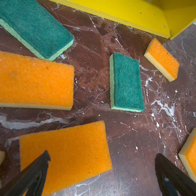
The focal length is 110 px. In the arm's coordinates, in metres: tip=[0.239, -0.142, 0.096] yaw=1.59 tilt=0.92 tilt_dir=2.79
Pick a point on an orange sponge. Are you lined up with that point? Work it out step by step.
Orange sponge: pixel (67, 152)
Spot straight below the gripper: (78, 154)
Gap right in the picture ≈ -0.015 m
Gap up in the picture ≈ 0.002 m
Picture right, in the arm's axes = (cos(yaw), sin(yaw)) = (cos(1.59), sin(1.59)) = (-0.019, 1.000)
Picture up, in the arm's axes = (-sin(yaw), cos(yaw)) = (-1.000, -0.019)
Move = gap right * picture right + gap up * picture up = -0.015 * (-0.019, 1.000) + 0.002 * (-1.000, -0.019) = (-0.002, -0.015) m
Target = tip + move = (0.239, -0.142) + (-0.002, -0.015) = (0.237, -0.157) m
Distance to move = sqrt((-0.002)^2 + (-0.015)^2) = 0.015 m
Lined up (within 0.02 m)? 0.015 < 0.02, so yes
